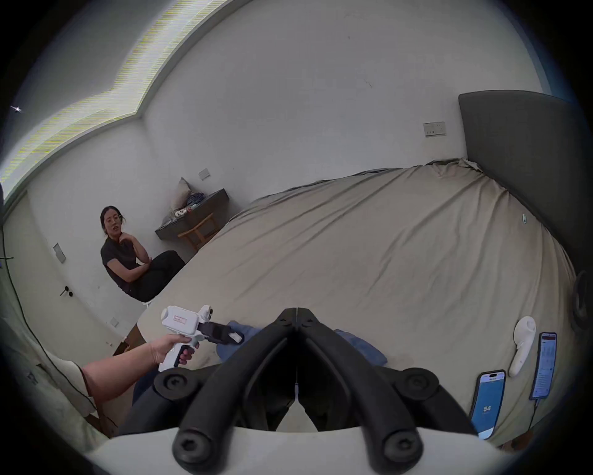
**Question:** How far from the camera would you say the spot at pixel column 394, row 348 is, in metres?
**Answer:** 0.285 metres

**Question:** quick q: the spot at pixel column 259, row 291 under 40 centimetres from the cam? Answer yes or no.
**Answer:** no

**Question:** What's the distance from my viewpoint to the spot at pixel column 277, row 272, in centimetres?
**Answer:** 64.8 centimetres

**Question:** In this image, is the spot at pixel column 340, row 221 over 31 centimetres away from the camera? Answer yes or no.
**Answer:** yes

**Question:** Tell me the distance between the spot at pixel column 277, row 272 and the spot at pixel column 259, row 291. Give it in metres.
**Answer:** 0.098 metres

